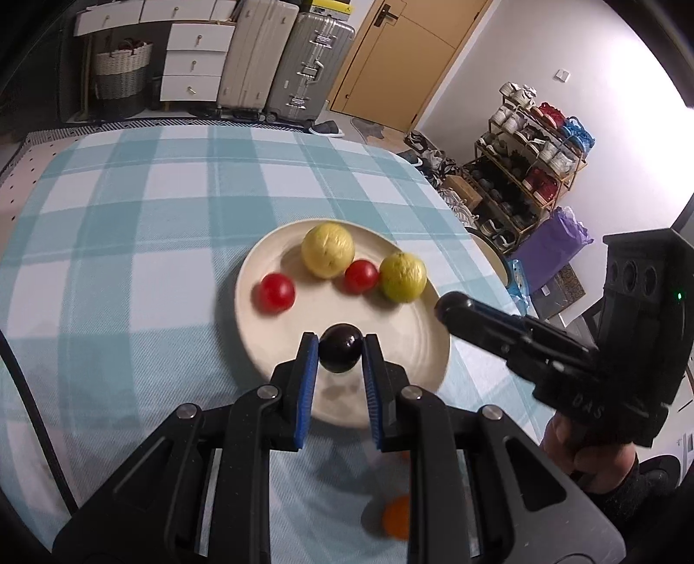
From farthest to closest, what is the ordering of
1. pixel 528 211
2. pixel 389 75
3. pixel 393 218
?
pixel 389 75, pixel 528 211, pixel 393 218

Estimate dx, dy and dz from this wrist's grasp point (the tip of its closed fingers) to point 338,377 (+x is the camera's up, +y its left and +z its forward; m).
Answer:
(-0.064, 0.002, 0.107)

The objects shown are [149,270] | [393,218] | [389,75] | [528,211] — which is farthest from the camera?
[389,75]

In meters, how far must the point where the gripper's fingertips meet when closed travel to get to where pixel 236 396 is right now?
0.13

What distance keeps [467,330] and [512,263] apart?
1170mm

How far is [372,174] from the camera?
1.721ft

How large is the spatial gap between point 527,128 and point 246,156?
2.10 m

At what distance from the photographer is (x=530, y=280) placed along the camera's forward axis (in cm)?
157.2

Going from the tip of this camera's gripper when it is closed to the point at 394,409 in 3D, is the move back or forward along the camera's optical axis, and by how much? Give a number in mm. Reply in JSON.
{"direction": "back", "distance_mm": 56}

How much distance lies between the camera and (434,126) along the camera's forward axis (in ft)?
9.08

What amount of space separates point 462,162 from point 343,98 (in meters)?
1.47

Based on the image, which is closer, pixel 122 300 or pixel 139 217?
pixel 122 300

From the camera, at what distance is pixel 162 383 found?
6.77 inches

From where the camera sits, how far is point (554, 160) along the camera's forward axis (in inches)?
49.01

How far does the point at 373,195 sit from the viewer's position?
0.47m

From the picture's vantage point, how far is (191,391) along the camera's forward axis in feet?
0.59

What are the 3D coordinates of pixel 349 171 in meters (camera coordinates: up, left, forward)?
(0.196, -0.018, 0.495)

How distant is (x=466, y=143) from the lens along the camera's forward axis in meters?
2.41

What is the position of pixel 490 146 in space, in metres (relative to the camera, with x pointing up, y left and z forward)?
(1.014, -1.209, 1.729)

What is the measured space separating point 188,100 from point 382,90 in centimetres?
212.5

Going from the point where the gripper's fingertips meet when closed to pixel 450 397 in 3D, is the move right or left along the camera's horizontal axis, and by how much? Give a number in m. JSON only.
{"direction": "right", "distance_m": 0.132}

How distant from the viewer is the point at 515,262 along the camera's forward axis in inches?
43.38

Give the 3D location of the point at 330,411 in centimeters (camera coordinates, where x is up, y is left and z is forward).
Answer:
(-12.2, 0.9, 21.1)

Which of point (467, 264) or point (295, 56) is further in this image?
point (295, 56)

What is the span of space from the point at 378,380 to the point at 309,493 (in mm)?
168

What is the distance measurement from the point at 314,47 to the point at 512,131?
154.7 centimetres

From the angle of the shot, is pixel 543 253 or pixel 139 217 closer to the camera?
pixel 139 217
